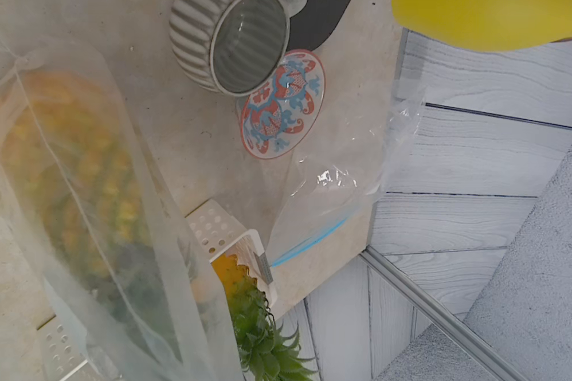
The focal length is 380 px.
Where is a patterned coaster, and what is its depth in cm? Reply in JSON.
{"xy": [282, 101], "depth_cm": 44.6}
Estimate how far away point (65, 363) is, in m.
0.42
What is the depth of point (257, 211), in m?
0.61
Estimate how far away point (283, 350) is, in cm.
47.8
